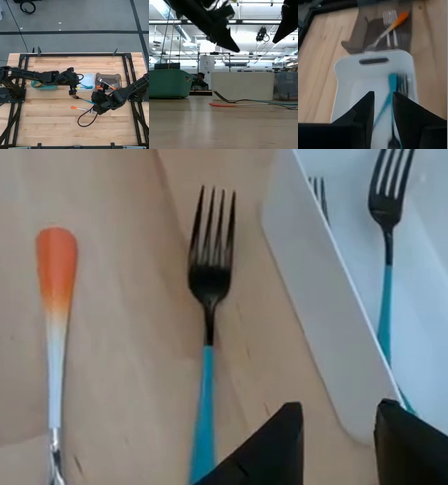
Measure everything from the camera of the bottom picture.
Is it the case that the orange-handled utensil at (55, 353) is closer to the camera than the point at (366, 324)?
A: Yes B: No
B: No
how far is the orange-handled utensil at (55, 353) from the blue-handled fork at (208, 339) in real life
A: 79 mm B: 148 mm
A: 79 mm
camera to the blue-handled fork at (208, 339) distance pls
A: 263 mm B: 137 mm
A: 263 mm
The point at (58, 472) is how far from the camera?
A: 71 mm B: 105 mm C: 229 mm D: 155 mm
C: 229 mm
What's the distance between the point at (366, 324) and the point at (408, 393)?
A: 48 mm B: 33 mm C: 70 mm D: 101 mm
D: 101 mm
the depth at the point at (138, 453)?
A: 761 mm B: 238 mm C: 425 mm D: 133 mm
B: 238 mm
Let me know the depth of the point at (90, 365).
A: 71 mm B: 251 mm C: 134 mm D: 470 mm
B: 251 mm
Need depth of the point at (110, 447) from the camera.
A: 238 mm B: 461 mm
A: 238 mm
